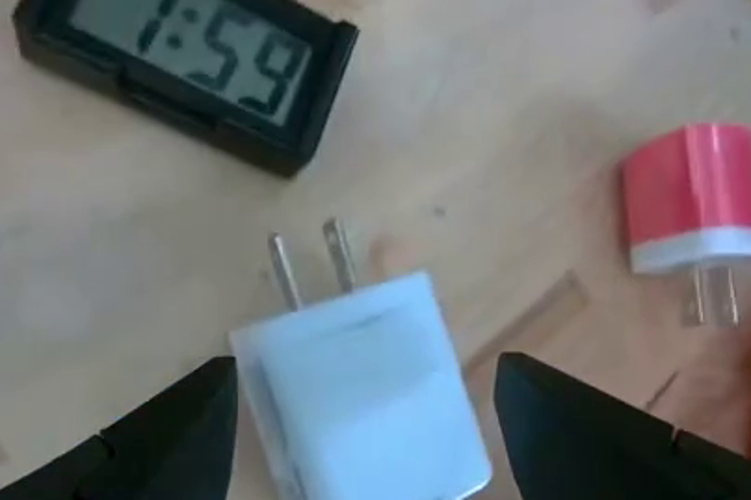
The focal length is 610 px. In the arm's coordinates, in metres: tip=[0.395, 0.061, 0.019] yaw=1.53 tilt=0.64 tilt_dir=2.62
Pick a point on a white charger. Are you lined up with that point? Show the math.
White charger: at (361, 407)
Going straight down, the gripper lands at: (378, 392)
Offset right in the image ≈ -0.003 m
Offset up in the image ≈ -0.003 m
Image right, in the arm's axes = (cos(yaw), sin(yaw)) = (cos(1.53), sin(1.53)) = (0.041, 0.999)
Image up, in the arm's axes = (-sin(yaw), cos(yaw)) = (-0.999, 0.041)
Move = offset right × image right + offset up × image up = -0.003 × (0.041, 0.999) + (-0.003) × (-0.999, 0.041) = (0.003, -0.003) m
New position = tip + move = (0.395, 0.061) + (0.003, -0.003) = (0.398, 0.058) m
Distance to move = √(0.003² + (-0.003)²) = 0.004 m
Lined up (within 0.02 m)? 0.004 < 0.02, so yes
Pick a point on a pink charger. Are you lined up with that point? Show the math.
Pink charger: at (696, 197)
Going straight down, the gripper lands at: (378, 392)
Offset right in the image ≈ 0.089 m
Offset up in the image ≈ 0.050 m
Image right, in the arm's axes = (cos(yaw), sin(yaw)) = (cos(1.53), sin(1.53)) = (0.041, 0.999)
Image up, in the arm's axes = (-sin(yaw), cos(yaw)) = (-0.999, 0.041)
Move = offset right × image right + offset up × image up = 0.089 × (0.041, 0.999) + 0.050 × (-0.999, 0.041) = (-0.046, 0.091) m
New position = tip + move = (0.395, 0.061) + (-0.046, 0.091) = (0.349, 0.152) m
Distance to move = √((-0.046)² + 0.091²) = 0.102 m
Lined up (within 0.02 m)? 0.102 ≥ 0.02, so no
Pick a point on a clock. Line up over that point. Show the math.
Clock: at (184, 58)
Going straight down, the gripper lands at: (378, 392)
Offset right in the image ≈ -0.037 m
Offset up in the image ≈ 0.067 m
Image right, in the arm's axes = (cos(yaw), sin(yaw)) = (cos(1.53), sin(1.53)) = (0.041, 0.999)
Image up, in the arm's axes = (-sin(yaw), cos(yaw)) = (-0.999, 0.041)
Move = offset right × image right + offset up × image up = -0.037 × (0.041, 0.999) + 0.067 × (-0.999, 0.041) = (-0.068, -0.034) m
New position = tip + move = (0.395, 0.061) + (-0.068, -0.034) = (0.327, 0.027) m
Distance to move = √((-0.068)² + (-0.034)²) = 0.076 m
Lined up before moving (within 0.02 m)? 0.076 ≥ 0.02, so no
